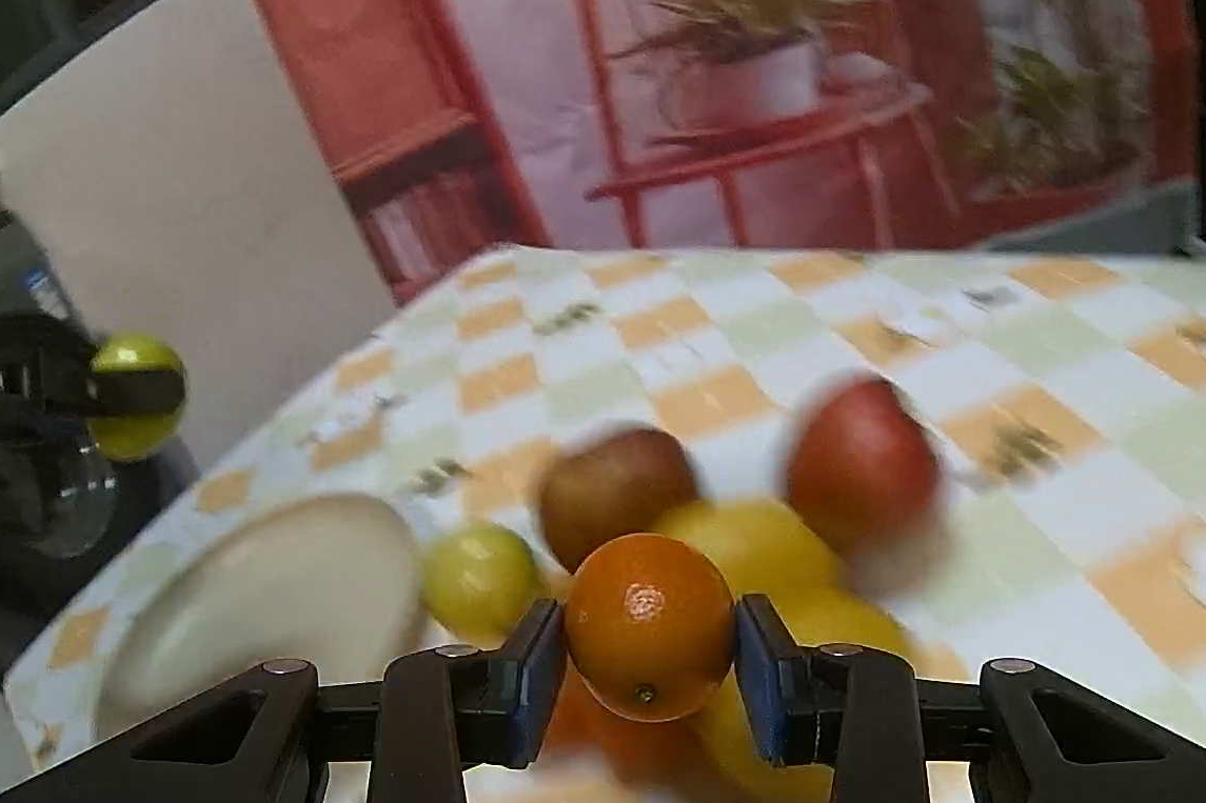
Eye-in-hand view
Operator: If this photo were mirrored by mistake, on which side of the lemon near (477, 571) would the red apple appear, left or right? Format: JSON
Robot: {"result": "left"}
Operator: Suppose a camera move to centre the red apple is too large. Which side of centre will the red apple end up on, left or right? Format: JSON
Robot: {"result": "left"}
